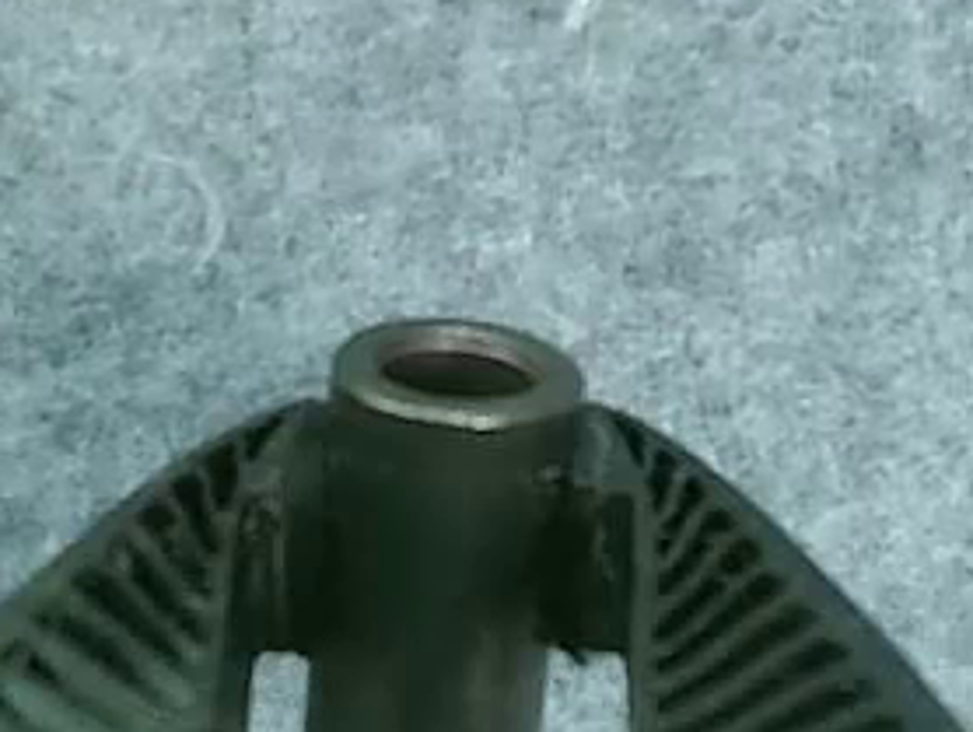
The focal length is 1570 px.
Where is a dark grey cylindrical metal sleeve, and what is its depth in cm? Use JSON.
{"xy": [446, 429], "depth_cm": 10.8}
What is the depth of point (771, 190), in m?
0.185
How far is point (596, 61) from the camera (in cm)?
18.9
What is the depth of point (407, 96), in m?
0.192
